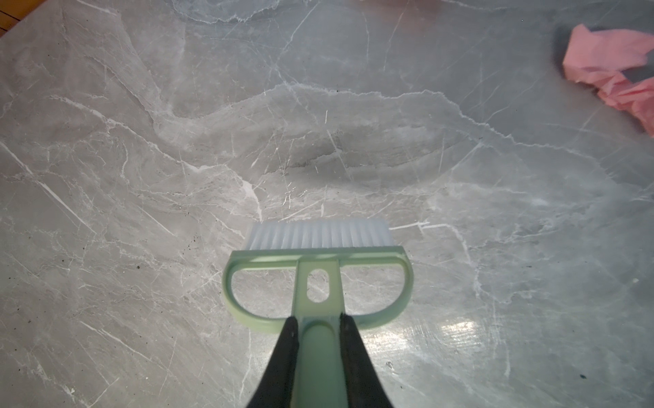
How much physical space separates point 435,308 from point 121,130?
1.297 feet

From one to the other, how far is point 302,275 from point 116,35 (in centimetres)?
38.6

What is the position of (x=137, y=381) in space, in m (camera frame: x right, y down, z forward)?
(-0.221, 0.211, 0.280)

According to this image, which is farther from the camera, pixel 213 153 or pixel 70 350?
pixel 70 350

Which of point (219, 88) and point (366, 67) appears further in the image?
point (219, 88)

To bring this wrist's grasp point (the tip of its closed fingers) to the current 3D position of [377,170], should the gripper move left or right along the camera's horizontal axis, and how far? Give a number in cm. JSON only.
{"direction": "right", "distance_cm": 5.4}

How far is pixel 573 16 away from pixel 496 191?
132 mm

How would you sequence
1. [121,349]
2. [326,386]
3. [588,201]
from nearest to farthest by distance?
1. [326,386]
2. [588,201]
3. [121,349]

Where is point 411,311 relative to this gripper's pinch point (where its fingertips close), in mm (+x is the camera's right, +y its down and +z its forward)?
(82, 43, 105)

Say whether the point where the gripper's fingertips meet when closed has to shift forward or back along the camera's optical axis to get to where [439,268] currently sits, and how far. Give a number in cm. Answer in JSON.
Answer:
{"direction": "forward", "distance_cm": 9.9}

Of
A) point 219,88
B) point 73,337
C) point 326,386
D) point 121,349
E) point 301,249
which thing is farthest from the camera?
point 73,337

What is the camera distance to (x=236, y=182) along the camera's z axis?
0.245 meters

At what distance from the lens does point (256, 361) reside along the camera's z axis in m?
0.238

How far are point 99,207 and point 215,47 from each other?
0.243m

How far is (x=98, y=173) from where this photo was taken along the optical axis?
29.8 centimetres

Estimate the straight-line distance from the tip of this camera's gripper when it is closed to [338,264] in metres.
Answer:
0.027

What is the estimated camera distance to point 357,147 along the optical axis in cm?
21.2

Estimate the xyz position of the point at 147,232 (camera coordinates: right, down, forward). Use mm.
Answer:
(-206, 40, 276)

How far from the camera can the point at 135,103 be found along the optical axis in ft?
0.926

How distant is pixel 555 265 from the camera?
0.568ft

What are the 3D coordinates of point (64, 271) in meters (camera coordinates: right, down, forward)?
(-0.349, 0.096, 0.315)

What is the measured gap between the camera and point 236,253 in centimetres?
11.6

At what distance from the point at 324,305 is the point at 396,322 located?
0.144 metres

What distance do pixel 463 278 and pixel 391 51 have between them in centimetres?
19.3

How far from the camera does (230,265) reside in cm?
11.4

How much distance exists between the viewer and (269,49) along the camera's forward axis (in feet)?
0.772
